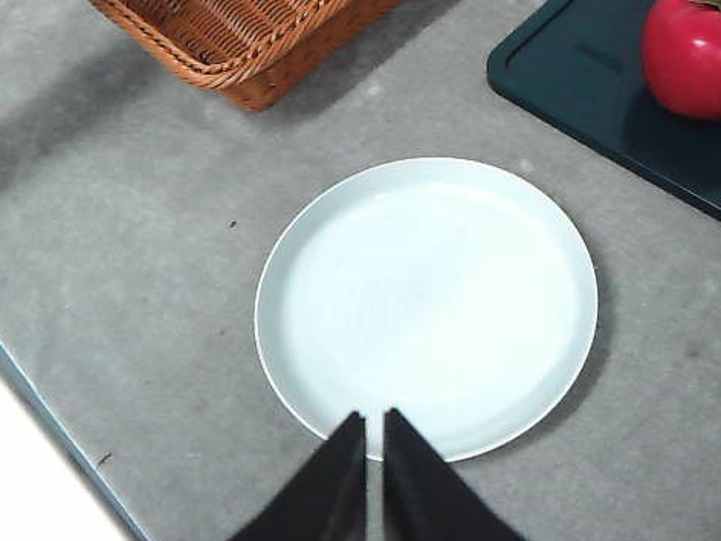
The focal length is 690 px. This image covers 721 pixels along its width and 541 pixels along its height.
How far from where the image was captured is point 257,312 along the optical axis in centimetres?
38.8

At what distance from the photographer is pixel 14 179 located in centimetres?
50.5

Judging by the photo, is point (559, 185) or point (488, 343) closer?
point (488, 343)

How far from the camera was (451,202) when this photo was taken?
41.5 centimetres

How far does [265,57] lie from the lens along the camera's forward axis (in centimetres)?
42.9

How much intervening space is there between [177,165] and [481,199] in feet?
0.702

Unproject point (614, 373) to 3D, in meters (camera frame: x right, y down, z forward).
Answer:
(0.129, 0.052, 0.349)

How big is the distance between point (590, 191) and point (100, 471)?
0.319 meters

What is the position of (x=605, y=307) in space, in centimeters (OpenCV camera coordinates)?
(13.1, 2.0, 36.7)

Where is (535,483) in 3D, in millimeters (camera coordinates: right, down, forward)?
(84, 102, 331)

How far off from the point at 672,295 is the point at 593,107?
0.134m

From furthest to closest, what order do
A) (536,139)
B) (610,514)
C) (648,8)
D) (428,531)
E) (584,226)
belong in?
(648,8)
(536,139)
(584,226)
(610,514)
(428,531)

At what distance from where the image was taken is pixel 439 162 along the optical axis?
416 millimetres

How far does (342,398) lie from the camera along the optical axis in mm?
367

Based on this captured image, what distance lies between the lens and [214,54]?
0.525m

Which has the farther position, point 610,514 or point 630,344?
point 630,344

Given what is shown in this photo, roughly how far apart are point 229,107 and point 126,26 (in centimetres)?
8.5

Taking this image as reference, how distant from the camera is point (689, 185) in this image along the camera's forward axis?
0.386m

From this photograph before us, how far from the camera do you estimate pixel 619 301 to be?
1.205 ft

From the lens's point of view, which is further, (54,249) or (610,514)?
(54,249)

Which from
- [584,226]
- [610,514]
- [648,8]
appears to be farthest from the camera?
[648,8]

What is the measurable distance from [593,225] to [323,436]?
0.193 metres

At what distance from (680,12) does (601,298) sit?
6.25 inches
